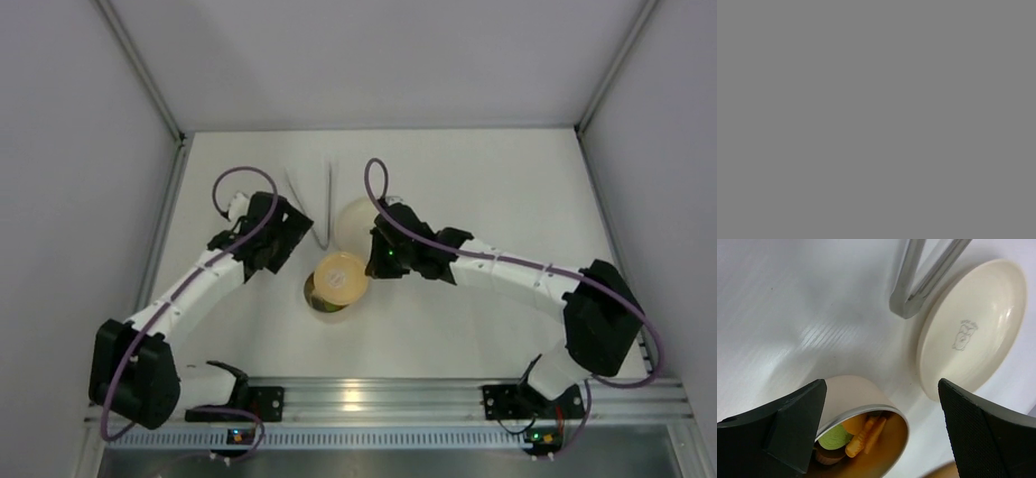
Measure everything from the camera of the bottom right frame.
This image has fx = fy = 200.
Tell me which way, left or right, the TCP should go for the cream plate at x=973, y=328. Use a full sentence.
Relative to the end effector, the cream plate at x=973, y=328 falls on the right.
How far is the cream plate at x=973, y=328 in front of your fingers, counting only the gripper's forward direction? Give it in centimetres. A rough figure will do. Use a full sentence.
Depth-wise, along the approach, the cream plate at x=973, y=328 lies in front of the fingers by 13 cm.
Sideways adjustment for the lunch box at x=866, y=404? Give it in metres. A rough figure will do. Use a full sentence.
Measured left/right from the fingertips, the lunch box at x=866, y=404 sits 0.01 m left.
